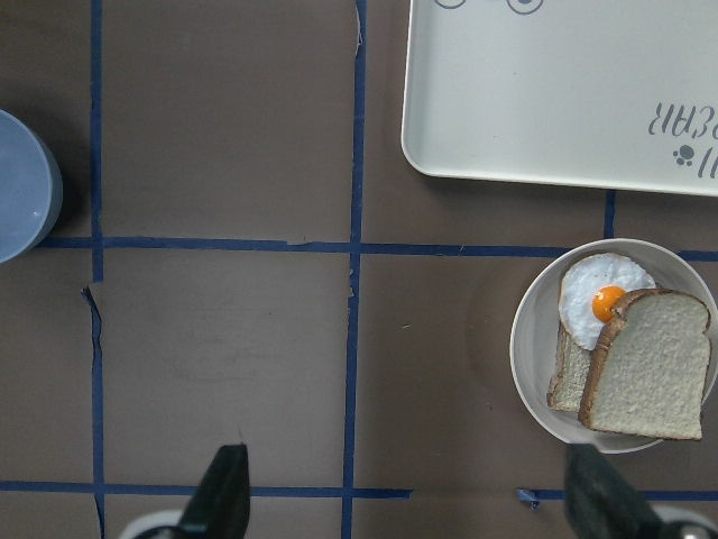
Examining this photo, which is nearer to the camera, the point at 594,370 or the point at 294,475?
the point at 594,370

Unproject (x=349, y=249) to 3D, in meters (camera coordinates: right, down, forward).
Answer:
(-0.012, -0.020, 0.488)

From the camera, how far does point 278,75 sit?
47.6 centimetres

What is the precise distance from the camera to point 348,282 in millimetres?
489

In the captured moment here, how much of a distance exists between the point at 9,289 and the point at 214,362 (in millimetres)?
202

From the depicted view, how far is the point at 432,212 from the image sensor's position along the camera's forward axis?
1.596ft

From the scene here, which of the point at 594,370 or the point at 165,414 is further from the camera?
the point at 165,414

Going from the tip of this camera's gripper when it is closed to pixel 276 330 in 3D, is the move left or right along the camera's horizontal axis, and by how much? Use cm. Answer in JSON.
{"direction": "left", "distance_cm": 9.3}

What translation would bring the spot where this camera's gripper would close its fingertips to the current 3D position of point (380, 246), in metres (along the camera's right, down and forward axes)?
(0.005, -0.081, 0.328)

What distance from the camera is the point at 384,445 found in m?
0.500

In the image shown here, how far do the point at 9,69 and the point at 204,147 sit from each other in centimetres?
19.0

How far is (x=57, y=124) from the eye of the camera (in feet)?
1.558

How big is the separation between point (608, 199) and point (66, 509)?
0.595m

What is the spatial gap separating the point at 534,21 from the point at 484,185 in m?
0.155

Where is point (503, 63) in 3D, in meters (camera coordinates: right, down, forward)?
(0.130, -0.191, 0.478)

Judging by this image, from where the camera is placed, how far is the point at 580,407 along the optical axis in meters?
0.472

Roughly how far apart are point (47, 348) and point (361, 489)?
0.326 metres

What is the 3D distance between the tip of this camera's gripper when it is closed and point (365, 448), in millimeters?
358

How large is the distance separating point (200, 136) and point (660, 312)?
440 millimetres

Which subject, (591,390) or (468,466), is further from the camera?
(468,466)

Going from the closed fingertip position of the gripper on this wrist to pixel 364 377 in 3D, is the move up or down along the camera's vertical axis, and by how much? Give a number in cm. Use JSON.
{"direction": "down", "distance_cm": 4.4}

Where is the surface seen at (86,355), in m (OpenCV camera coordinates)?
(-0.259, 0.079, 0.489)

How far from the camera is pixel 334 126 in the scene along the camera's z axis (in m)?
0.480

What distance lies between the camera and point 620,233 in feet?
1.616

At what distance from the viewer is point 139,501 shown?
1.638ft
